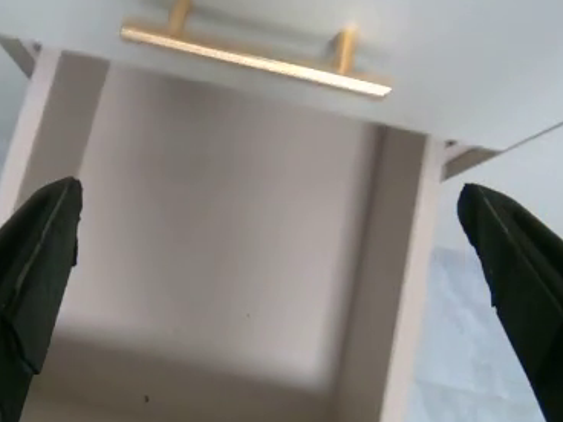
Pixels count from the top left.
For this image, determine the depth of the spot at pixel 110,297.
[A] 526 mm [B] 374 mm
A
the depth at the spot at pixel 280,412?
[A] 536 mm [B] 1015 mm [C] 283 mm
A
camera to the spot at pixel 165,207 distance pls
[A] 538 mm [B] 1084 mm
A
From the camera, how far is the spot at pixel 225,5?
[A] 51 mm [B] 23 mm [C] 112 mm [D] 245 mm
D
The spot at pixel 146,173 vs the spot at pixel 459,349, which is nearer the lens?
[A] the spot at pixel 459,349 [B] the spot at pixel 146,173
B
Report the depth value at the spot at pixel 488,161.
[A] 910 mm [B] 1987 mm [C] 4343 mm [D] 416 mm
D
